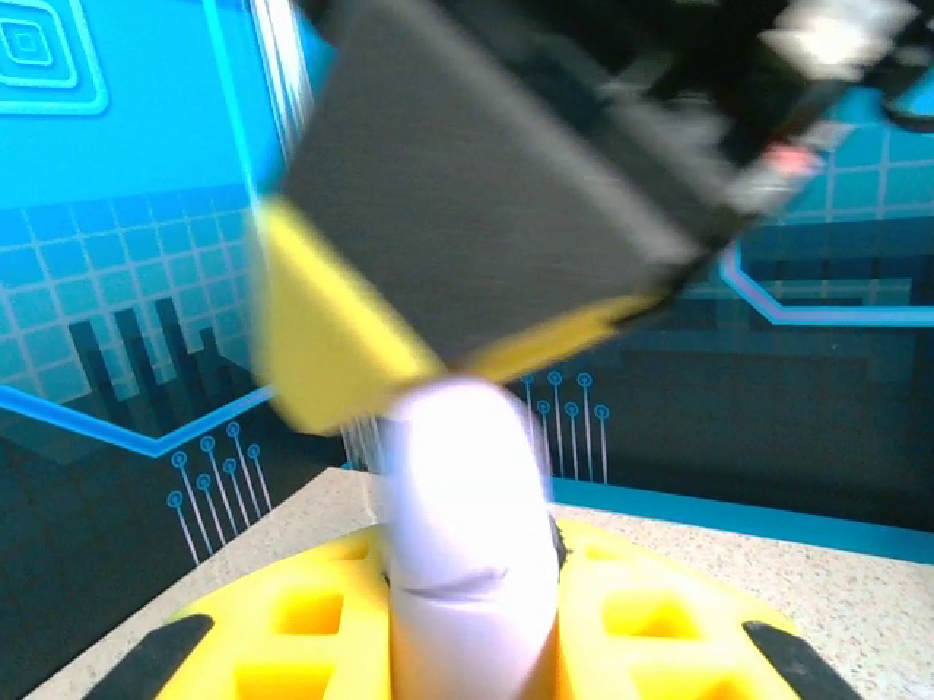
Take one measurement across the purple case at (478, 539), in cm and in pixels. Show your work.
Physical span ≈ 2.1 cm
Endpoints: (389, 549), (556, 532)
Span in pixels = √((556 - 389)² + (549 - 532)²) = 168 px
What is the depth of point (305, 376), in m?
0.086
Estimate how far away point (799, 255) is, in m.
0.519
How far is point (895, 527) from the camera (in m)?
0.551
